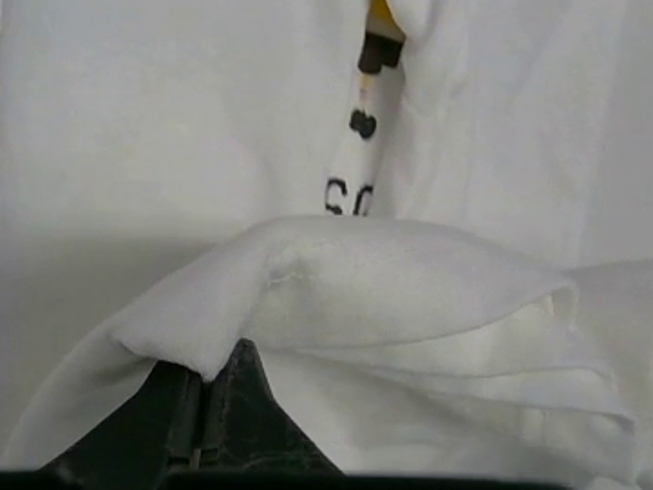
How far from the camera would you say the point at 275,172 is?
0.870ft

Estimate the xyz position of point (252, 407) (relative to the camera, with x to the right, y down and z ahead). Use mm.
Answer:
(-11, 23, 101)

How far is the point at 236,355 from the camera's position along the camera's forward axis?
12.8cm

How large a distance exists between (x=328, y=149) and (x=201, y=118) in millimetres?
52

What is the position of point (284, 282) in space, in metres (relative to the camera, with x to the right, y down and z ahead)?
(-0.009, 0.008, 0.144)

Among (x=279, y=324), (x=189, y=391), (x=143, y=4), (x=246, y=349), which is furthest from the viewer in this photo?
(x=143, y=4)

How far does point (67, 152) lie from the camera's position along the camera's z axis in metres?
0.229

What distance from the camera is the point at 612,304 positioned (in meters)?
0.180

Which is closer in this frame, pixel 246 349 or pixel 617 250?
pixel 246 349

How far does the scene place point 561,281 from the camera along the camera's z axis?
170 millimetres

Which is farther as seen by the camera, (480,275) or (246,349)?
(480,275)

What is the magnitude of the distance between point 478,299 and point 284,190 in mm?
127

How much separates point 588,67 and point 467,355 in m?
0.212

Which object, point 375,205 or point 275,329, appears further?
point 375,205

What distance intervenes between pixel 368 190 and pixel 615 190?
13.4 cm

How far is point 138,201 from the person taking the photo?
242 mm

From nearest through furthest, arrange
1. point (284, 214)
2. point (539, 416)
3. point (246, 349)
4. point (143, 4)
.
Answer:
point (246, 349), point (539, 416), point (143, 4), point (284, 214)

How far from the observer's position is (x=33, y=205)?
0.225 meters

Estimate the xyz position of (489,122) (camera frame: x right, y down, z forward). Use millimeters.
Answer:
(67, -51, 308)

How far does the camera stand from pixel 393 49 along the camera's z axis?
0.279 m

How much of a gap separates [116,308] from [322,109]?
10.6cm

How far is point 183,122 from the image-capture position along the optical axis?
0.807 ft

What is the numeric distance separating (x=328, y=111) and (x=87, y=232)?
0.100 meters
